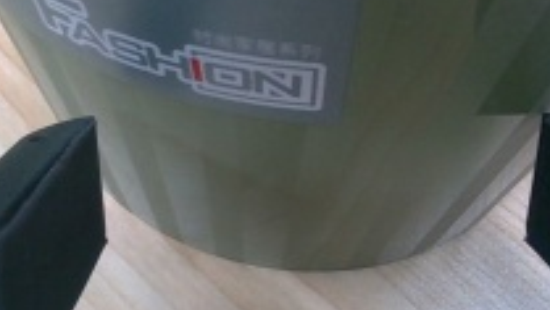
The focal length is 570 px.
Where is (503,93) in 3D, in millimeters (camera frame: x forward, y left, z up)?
(92, -37, 10)

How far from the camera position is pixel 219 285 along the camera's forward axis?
14.9 cm

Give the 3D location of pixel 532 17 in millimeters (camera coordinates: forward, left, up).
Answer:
(75, -34, 18)

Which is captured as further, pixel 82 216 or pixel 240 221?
pixel 240 221

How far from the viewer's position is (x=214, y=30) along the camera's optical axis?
0.079 metres

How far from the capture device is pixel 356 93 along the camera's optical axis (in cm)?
8.7

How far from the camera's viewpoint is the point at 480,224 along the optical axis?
6.41 inches

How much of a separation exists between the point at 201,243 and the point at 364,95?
0.075 meters

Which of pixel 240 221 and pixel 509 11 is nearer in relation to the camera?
pixel 509 11

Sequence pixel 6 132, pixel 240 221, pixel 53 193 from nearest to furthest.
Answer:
pixel 53 193
pixel 240 221
pixel 6 132

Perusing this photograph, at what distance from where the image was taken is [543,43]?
0.269ft

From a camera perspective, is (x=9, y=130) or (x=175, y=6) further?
(x=9, y=130)

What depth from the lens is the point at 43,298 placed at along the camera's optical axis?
7.1cm

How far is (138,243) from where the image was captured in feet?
0.504

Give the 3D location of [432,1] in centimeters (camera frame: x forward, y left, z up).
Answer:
(7.1, -2.0, 2.0)

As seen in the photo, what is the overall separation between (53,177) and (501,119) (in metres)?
0.063

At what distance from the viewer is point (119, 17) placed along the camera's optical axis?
0.269ft

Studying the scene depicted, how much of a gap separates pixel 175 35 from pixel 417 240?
88mm

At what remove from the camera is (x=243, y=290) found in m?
0.148

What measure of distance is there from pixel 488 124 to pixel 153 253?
0.096m

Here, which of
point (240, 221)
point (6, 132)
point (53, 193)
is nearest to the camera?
point (53, 193)

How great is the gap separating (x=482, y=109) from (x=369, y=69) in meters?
0.024
